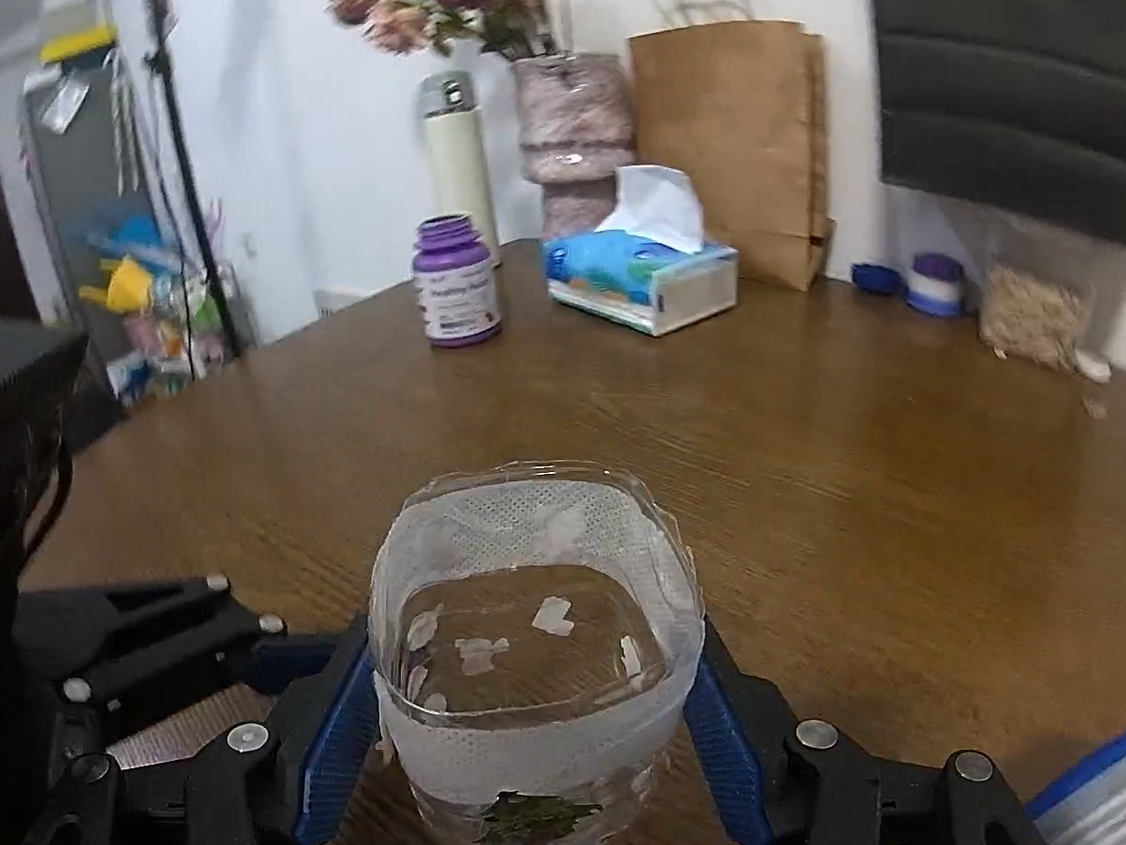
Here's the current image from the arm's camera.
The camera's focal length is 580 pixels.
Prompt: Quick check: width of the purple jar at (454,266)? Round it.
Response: Roughly 6 cm

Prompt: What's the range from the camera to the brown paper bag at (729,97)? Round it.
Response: Roughly 44 cm

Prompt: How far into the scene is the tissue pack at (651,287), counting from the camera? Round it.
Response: Roughly 39 cm

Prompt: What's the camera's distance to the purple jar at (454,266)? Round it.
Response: Roughly 41 cm

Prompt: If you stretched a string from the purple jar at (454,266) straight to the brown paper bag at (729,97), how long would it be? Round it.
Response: Roughly 32 cm

